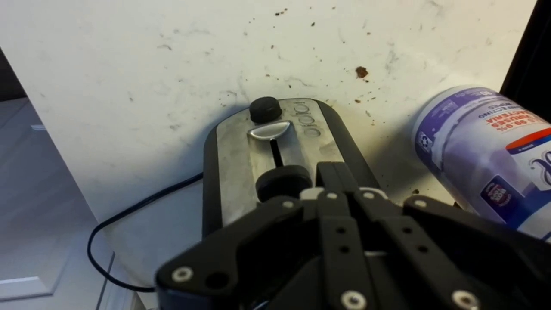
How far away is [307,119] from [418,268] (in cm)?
20.7

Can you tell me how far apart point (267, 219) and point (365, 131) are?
0.283 meters

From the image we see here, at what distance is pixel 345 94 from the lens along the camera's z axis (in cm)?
33.7

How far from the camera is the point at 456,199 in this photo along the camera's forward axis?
32.3 cm

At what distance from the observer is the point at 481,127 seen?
0.297 m

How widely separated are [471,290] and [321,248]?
37mm

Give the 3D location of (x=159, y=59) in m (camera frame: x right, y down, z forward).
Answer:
(-0.105, -0.087, 0.284)

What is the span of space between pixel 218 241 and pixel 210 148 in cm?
20.3

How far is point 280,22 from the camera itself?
28.2cm

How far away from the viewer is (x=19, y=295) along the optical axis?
57.8cm

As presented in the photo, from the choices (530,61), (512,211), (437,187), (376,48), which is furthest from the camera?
(437,187)

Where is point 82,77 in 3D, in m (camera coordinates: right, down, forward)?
(-0.174, -0.070, 0.282)

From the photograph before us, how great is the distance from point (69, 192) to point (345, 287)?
0.869 metres

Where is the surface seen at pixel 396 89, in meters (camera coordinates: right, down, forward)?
(0.130, -0.072, 0.343)

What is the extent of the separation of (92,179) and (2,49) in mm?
145

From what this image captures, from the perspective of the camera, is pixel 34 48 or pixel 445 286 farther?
pixel 34 48

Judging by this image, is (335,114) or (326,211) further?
(335,114)

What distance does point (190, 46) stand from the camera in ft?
0.926

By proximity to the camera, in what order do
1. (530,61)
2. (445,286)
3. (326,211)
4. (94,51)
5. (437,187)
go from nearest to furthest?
(445,286) < (326,211) < (94,51) < (530,61) < (437,187)

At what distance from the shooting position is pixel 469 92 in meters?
0.337

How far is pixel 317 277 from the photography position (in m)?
0.086

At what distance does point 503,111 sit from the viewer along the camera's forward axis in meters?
0.300

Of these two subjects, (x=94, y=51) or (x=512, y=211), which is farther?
(x=94, y=51)
